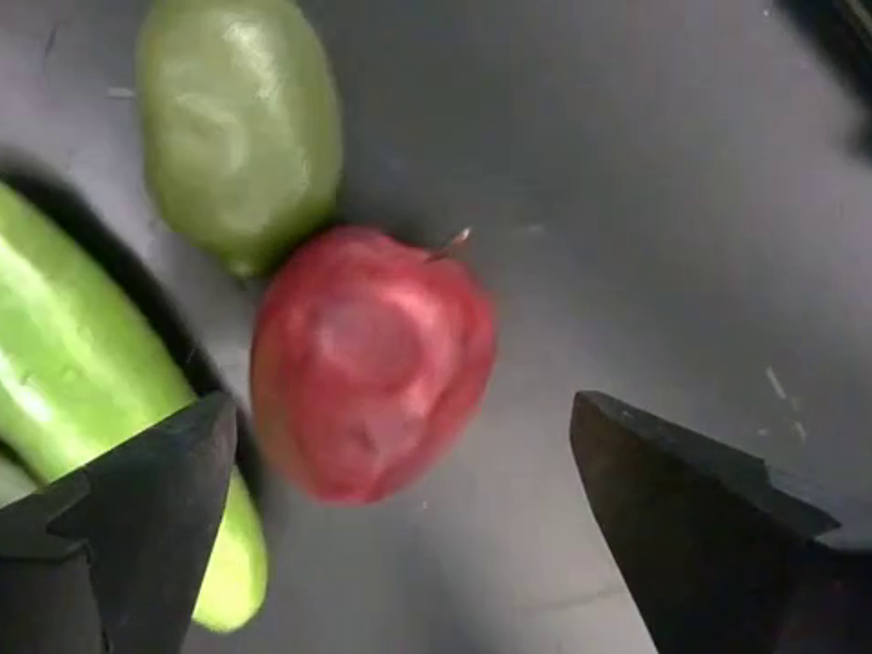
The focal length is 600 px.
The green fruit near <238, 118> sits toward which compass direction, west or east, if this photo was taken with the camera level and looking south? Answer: east
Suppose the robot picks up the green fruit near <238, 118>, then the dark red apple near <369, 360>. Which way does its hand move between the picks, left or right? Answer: right
